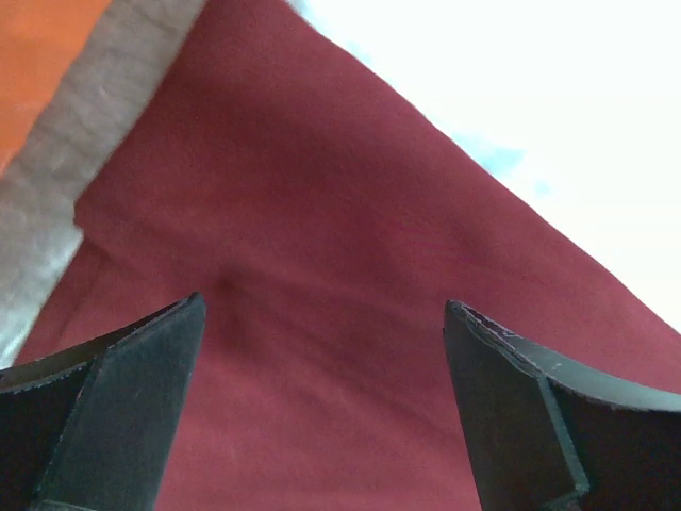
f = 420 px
the maroon t-shirt at [278, 185] horizontal side vs hand - Left
the maroon t-shirt at [278, 185] distance from lens - 155 mm
